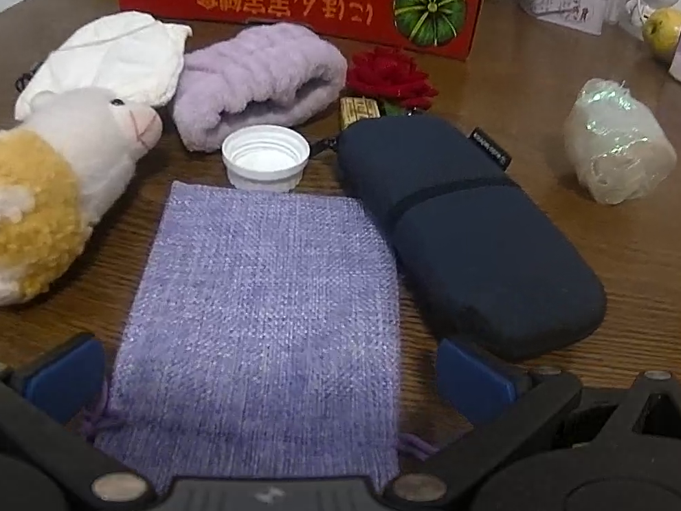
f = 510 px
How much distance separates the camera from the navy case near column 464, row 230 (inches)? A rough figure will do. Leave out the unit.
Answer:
7
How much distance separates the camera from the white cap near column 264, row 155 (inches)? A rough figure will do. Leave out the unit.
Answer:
9
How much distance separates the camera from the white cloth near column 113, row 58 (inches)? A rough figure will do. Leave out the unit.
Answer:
10
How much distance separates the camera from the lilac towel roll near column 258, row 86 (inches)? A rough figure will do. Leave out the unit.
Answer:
10
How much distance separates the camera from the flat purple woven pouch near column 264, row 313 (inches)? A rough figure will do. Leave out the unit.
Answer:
7
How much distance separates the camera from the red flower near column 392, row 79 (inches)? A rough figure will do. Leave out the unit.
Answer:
11
